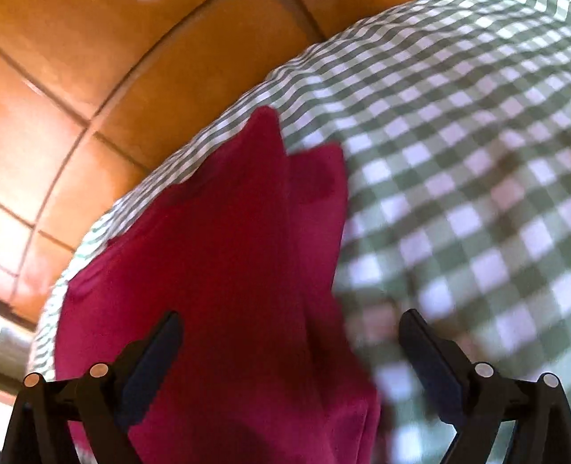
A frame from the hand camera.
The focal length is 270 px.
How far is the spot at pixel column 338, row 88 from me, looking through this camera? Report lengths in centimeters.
21.7 centimeters, roughly.

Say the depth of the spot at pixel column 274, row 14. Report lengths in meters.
Close to 0.322 meters.

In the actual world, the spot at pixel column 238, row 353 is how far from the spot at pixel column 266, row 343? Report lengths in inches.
0.7 inches

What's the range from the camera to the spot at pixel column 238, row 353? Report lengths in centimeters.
Depth: 12.9 centimeters.

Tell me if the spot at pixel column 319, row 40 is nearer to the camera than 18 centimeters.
No

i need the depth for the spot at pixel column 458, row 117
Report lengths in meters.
It's roughly 0.135 meters from the lens.

